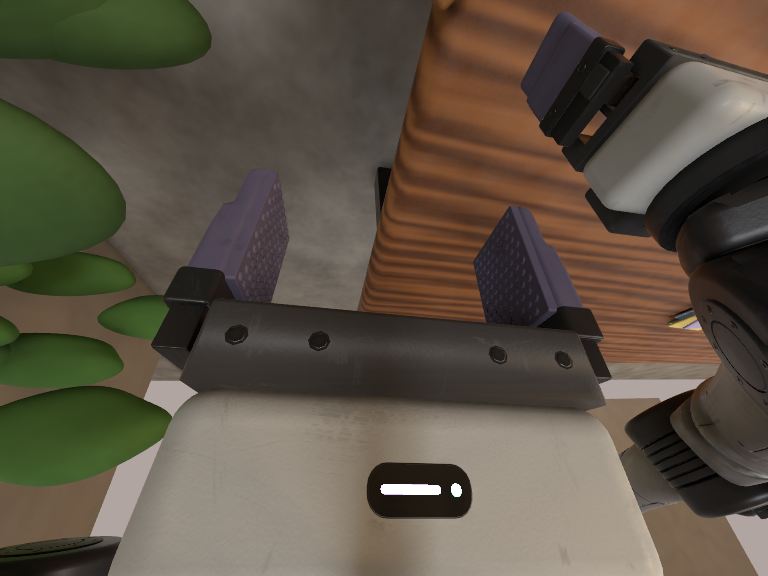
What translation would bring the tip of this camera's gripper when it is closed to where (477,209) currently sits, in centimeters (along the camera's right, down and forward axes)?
(13.8, -8.9, 29.3)

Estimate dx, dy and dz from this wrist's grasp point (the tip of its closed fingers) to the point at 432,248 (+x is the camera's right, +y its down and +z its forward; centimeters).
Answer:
(8.2, -4.0, 36.2)

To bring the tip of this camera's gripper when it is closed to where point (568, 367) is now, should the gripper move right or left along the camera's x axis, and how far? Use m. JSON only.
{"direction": "right", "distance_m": 0.043}

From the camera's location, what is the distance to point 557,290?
9.3 centimetres

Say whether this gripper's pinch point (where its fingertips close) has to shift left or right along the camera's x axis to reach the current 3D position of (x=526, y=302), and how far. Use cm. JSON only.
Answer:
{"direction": "right", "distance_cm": 4.7}

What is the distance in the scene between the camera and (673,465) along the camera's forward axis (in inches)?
11.32

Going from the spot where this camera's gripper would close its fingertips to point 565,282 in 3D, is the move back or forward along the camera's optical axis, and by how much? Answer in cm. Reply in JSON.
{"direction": "back", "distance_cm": 3.2}

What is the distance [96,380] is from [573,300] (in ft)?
3.011

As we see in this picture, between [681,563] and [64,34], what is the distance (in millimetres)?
9218

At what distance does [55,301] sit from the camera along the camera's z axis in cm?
122.8

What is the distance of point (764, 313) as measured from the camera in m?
0.084

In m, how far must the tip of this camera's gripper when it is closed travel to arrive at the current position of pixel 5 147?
0.233

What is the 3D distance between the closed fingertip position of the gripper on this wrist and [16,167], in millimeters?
234

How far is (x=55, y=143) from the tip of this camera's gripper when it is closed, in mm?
225

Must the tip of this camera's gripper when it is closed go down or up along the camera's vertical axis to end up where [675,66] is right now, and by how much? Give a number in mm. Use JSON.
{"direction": "up", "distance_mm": 61}

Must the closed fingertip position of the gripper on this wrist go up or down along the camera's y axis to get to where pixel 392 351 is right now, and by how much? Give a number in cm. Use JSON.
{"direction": "down", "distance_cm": 4.4}

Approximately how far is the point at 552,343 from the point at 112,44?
0.458m

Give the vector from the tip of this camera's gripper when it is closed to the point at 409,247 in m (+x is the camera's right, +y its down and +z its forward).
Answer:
(0.041, -0.041, 0.357)

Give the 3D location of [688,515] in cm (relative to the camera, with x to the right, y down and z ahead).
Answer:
(611.9, 457.1, 560.3)

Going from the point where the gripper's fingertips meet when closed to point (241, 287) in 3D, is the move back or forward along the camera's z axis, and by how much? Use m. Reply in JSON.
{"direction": "back", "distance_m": 0.046}
